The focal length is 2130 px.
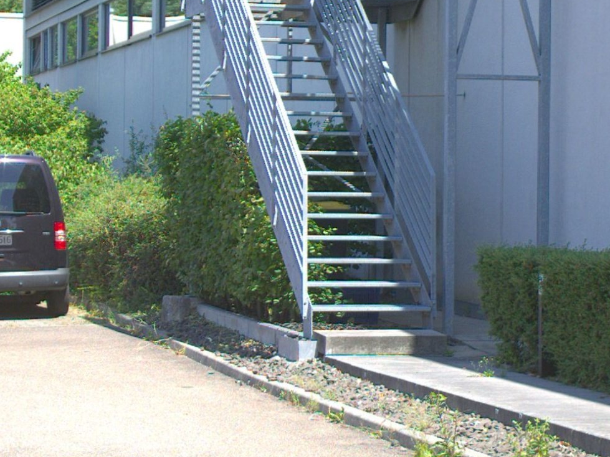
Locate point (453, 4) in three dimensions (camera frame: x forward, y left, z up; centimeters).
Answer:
(2117, -148, 220)

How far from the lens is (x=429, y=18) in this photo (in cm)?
2178

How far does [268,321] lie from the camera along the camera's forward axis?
19.2 meters

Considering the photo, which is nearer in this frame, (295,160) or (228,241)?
(295,160)

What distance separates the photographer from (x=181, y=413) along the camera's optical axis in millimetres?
14943

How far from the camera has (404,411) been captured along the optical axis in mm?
14134

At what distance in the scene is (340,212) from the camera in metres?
19.2

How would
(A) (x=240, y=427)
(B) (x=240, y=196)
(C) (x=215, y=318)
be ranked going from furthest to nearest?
(C) (x=215, y=318)
(B) (x=240, y=196)
(A) (x=240, y=427)

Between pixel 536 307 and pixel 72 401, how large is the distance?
3518 mm

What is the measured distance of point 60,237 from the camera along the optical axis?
23666 millimetres

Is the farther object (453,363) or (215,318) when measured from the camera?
(215,318)

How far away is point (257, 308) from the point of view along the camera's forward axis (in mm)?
20970

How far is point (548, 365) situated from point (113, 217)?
1096 cm

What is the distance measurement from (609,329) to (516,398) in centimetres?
88

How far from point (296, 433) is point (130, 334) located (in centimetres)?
814

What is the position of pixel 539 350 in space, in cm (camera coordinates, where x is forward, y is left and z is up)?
(1570, -172, -89)

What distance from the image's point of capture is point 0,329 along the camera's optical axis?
22.5 metres

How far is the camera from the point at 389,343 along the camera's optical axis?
55.2 feet

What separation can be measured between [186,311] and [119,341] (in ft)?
3.65

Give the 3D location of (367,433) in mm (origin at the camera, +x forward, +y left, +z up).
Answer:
(13801, -402, -1313)

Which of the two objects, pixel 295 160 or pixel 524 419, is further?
pixel 295 160

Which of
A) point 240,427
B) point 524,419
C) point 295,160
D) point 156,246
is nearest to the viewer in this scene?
point 524,419

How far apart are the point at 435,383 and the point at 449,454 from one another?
239cm
